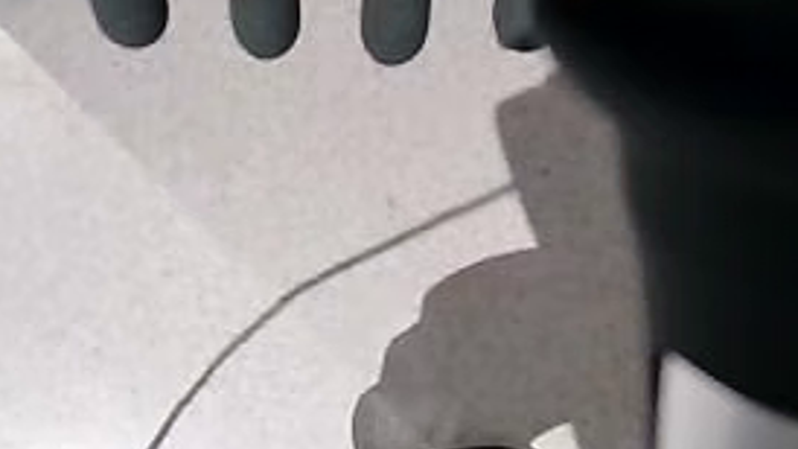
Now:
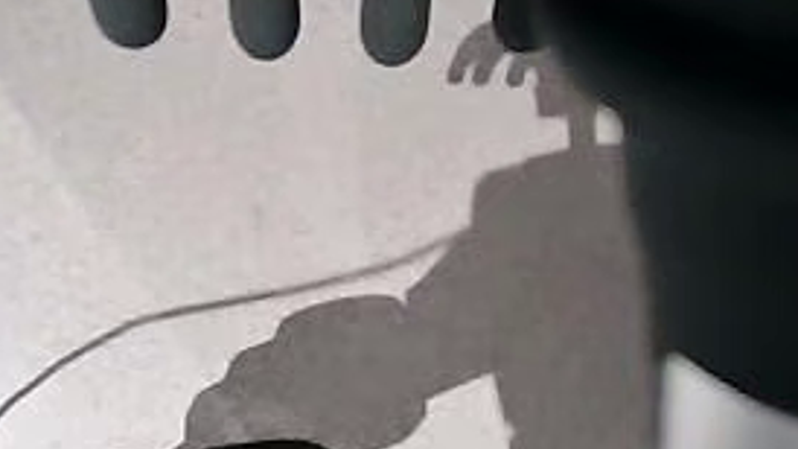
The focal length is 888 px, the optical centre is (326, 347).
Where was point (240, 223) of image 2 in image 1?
[370, 214]
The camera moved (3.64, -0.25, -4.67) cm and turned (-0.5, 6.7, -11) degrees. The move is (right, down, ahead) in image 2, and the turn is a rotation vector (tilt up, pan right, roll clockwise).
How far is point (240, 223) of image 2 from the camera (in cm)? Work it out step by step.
Match in image 1: (370, 214)
Lens distortion: small
With the camera's turn undone = (370, 214) rotated by (0.5, -6.7, 11) degrees = (292, 207)
Disparity in x = 292 - 240 = 52 px
Pixels from centre = 292 - 326 = -34 px
Depth = (focal length * move right - pixels from centre * move ahead) / disparity = (888 * 3.64 - (-34) * (-4.67)) / 52 = (3232.32 - 158.78) / 52 = 3073.54 / 52 = 59.1 cm
